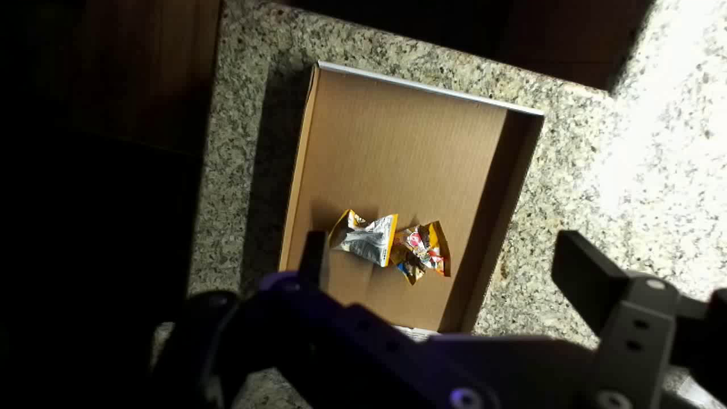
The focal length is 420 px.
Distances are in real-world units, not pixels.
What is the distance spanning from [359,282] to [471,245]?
0.629 feet

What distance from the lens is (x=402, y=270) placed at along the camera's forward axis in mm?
680

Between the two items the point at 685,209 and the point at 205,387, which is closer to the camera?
the point at 205,387

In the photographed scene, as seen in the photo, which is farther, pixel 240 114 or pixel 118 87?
pixel 118 87

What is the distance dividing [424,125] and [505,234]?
0.213 metres

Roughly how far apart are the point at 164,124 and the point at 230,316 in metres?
1.686

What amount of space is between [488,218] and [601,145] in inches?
7.68

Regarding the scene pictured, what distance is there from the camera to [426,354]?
8.3cm

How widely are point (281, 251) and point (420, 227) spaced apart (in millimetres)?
221

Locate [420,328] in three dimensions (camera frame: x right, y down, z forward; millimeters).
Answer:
(93, 211, 715)

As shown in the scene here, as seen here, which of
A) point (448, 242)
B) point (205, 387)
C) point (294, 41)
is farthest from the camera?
point (448, 242)

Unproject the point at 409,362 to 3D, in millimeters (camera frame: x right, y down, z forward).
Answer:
(8, 30, 80)

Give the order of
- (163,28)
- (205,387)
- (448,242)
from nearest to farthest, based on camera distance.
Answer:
(205,387) < (448,242) < (163,28)

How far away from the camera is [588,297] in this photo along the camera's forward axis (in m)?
0.137

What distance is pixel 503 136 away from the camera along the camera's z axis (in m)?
0.619

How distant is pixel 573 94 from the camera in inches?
23.62

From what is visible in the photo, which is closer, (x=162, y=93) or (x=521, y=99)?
(x=521, y=99)

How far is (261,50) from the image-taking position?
0.597 meters

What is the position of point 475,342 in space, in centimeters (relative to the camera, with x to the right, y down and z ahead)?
(2.6, 3.2, 9.8)

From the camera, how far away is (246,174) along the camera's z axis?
639 mm

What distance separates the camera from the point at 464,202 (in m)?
0.648

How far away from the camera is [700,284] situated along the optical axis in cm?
68.8

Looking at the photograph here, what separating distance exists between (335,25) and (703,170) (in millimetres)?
591
